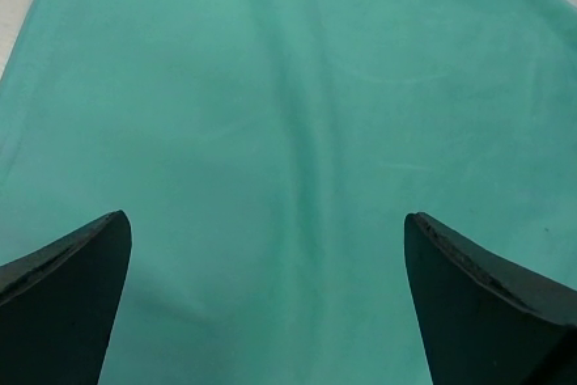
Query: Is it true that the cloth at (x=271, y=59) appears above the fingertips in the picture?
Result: Yes.
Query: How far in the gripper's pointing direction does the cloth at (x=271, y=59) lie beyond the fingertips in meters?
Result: To be level with the cloth at (x=271, y=59), the gripper must still advance 0.155 m.
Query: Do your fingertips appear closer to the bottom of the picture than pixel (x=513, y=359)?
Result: No.
